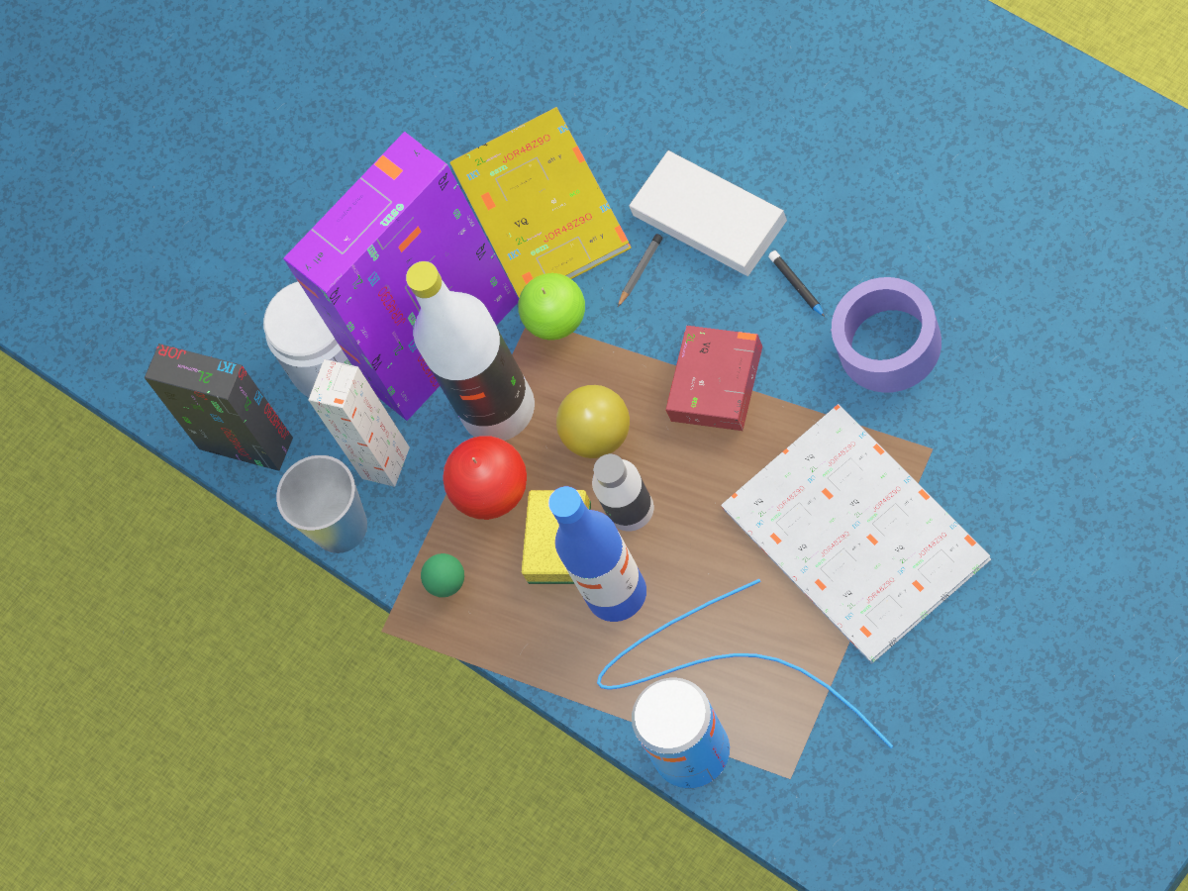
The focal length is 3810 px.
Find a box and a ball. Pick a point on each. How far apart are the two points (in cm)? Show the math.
Box: pixel (708, 213), depth: about 380.0 cm
Ball: pixel (443, 575), depth: about 368.3 cm
Gap across the image: about 44.2 cm
Depth gap = 380.0 - 368.3 = 11.7 cm
Total distance = sqrt(gap across the image^2 + depth gap^2) = sqrt(44.2^2 + 11.7^2) = 45.7 cm
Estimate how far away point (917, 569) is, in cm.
361.5
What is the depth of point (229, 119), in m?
3.99
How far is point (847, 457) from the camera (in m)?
3.68
